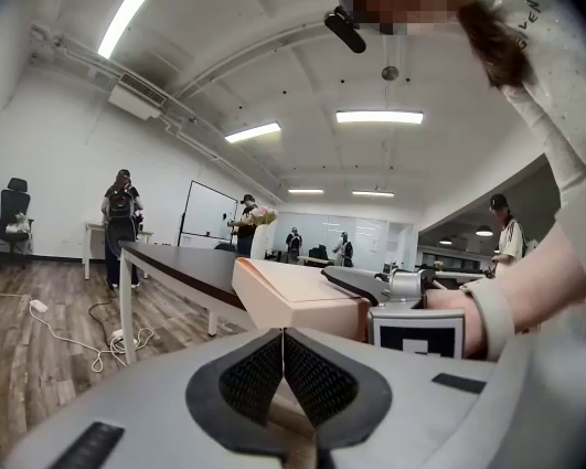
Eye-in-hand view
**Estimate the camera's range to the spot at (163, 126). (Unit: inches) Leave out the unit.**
108.0

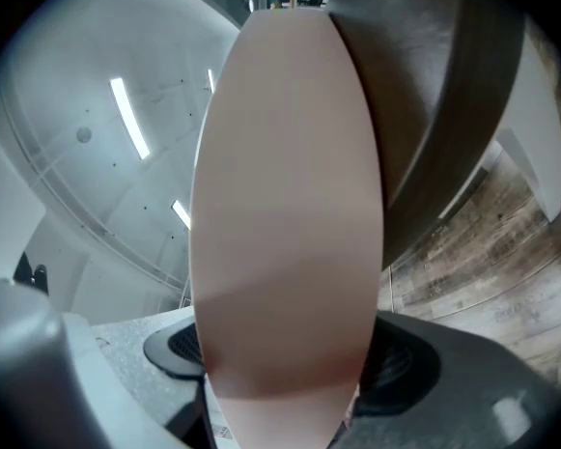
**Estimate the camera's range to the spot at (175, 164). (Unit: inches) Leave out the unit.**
130.5

